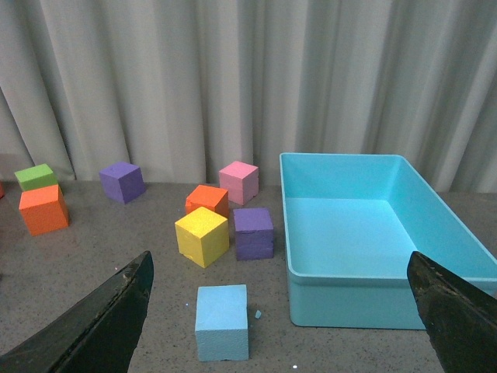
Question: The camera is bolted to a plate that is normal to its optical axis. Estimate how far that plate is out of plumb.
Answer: approx. 30°

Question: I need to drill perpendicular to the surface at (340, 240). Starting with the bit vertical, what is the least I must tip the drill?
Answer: approx. 1°

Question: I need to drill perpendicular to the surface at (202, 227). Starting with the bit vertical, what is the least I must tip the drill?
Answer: approx. 2°

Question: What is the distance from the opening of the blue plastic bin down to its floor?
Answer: approx. 9 centimeters

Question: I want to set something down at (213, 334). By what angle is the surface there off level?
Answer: approx. 85°

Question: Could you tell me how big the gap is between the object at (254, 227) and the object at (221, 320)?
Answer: approx. 10 centimeters

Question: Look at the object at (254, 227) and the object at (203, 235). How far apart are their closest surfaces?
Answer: approx. 1 centimeter

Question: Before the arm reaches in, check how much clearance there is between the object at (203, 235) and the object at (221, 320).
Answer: approx. 9 centimeters

